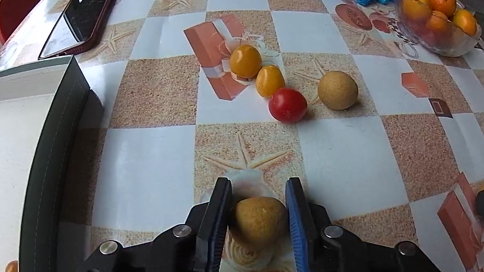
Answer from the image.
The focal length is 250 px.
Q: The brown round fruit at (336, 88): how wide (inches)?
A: 1.1 inches
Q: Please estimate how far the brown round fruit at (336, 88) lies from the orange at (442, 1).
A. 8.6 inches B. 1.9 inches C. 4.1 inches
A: A. 8.6 inches
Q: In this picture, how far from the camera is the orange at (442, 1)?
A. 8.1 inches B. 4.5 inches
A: A. 8.1 inches
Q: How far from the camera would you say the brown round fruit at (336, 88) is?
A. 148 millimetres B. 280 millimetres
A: A. 148 millimetres
